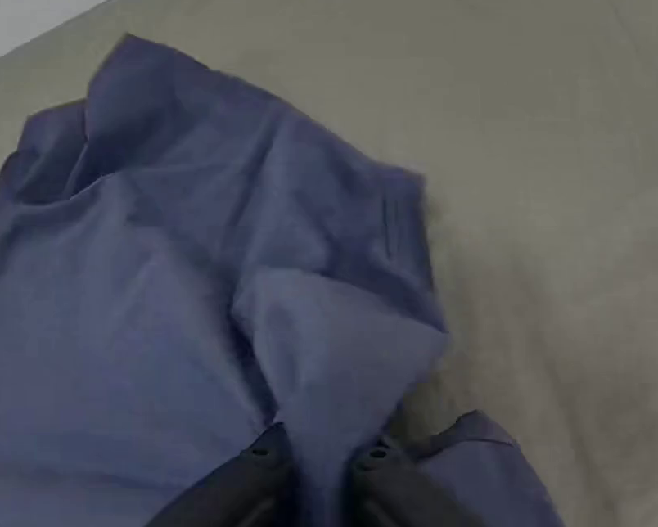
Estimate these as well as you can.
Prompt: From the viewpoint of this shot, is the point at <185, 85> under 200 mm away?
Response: No.

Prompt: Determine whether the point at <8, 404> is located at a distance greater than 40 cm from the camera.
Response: No.

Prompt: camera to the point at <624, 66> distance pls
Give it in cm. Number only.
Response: 23.4

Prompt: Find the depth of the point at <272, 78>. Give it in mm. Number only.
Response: 331

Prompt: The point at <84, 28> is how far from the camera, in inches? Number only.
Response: 25.6

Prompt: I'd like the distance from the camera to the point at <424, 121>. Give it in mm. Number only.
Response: 253

